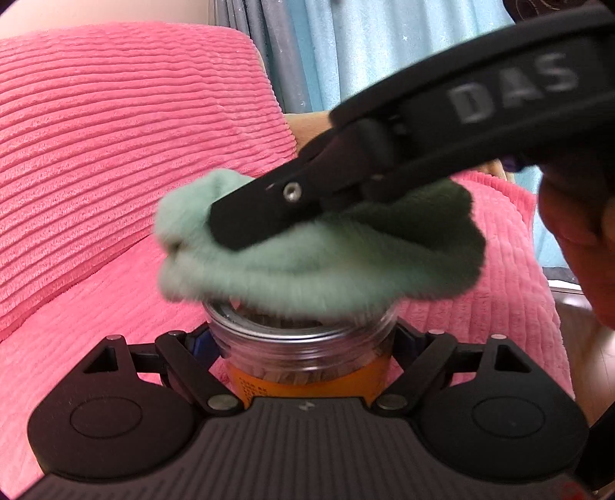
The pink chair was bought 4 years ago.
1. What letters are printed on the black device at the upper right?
DAS
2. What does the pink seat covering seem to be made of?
It seems to be made of a soft, ribbed fabric.
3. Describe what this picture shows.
A black device reaches in over a pale green, soft-looking item above a round container with a silver rim and an orange band, with black gripper parts below, a pink ribbed seat behind and blue curtains in the background.
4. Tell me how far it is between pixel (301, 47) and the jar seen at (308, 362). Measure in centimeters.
88.0
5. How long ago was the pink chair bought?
4 years ago
